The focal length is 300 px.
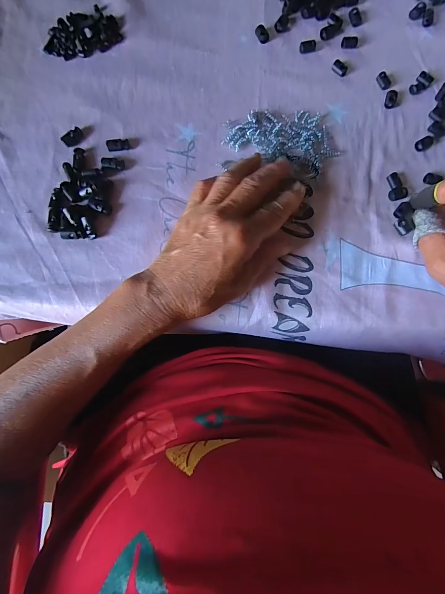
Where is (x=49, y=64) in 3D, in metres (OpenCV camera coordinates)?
(-0.172, -0.232, 0.296)

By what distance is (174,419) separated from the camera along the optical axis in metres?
0.23

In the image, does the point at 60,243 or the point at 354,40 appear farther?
the point at 354,40

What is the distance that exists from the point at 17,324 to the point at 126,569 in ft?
1.04

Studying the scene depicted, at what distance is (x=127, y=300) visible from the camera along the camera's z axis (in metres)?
0.23

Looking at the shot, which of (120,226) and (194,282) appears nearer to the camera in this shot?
(194,282)

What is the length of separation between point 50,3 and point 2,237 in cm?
24.6

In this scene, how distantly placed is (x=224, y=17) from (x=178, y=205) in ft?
0.69

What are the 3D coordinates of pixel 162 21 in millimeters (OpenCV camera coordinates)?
(-62, -283, 305)

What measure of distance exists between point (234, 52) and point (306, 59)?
0.07 m

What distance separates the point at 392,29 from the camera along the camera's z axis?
309mm

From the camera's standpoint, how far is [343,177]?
0.29 metres

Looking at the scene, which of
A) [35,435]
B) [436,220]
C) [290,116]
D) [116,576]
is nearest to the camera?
[116,576]

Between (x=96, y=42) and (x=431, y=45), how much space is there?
1.132 ft

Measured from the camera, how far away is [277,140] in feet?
0.94

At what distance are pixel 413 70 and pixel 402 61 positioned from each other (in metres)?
0.01

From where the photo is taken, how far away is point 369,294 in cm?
27.4

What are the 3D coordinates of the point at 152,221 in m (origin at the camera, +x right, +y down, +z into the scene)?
(-0.066, -0.071, 0.279)

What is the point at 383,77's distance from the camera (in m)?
0.30

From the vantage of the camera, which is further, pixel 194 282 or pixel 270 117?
pixel 270 117

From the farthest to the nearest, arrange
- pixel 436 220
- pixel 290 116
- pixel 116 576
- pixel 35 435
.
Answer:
1. pixel 290 116
2. pixel 436 220
3. pixel 35 435
4. pixel 116 576

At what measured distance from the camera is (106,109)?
292 millimetres

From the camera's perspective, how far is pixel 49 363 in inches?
8.58
